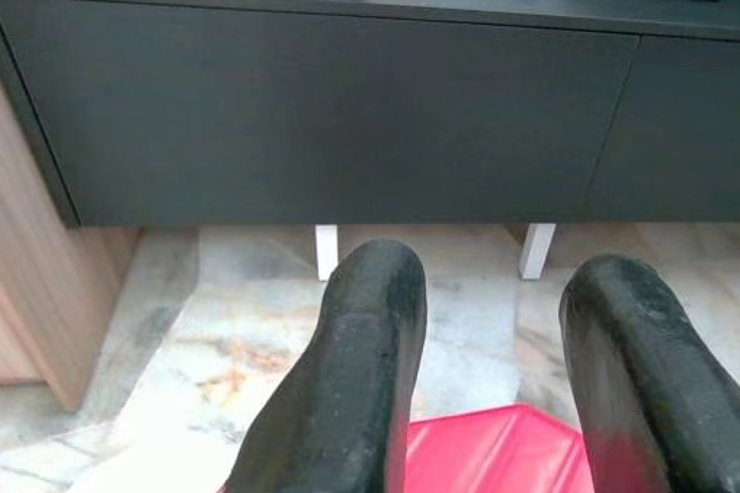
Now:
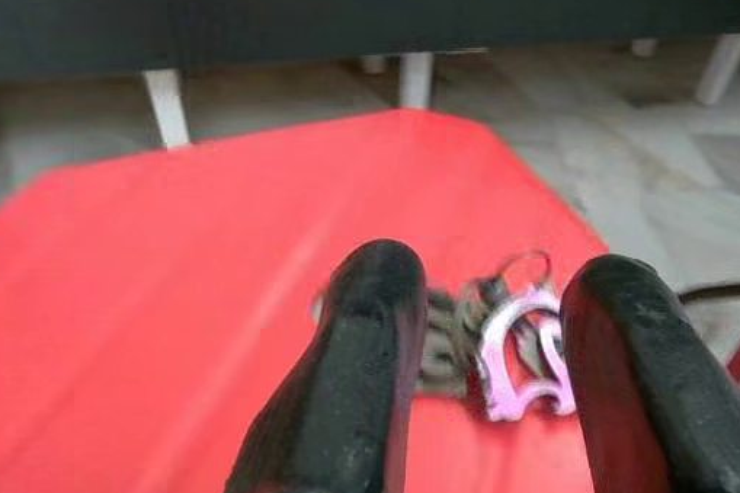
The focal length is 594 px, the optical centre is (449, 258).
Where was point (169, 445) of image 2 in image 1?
out of view
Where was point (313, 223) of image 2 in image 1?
out of view
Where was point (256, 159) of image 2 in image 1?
hidden
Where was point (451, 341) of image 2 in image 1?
out of view
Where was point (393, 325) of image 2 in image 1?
on the gripper
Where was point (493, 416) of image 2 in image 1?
out of view
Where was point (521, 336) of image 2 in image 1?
out of view
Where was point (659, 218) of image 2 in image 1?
out of view
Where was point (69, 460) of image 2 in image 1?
out of view
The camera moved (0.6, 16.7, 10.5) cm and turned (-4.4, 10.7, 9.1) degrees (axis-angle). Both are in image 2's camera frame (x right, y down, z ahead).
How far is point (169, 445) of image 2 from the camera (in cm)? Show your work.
In image 1: out of view, so can't triangulate
Depth by eye ≈ 19.9 cm
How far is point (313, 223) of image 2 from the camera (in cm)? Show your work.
In image 1: out of view, so can't triangulate
Depth by eye ≈ 28.4 cm
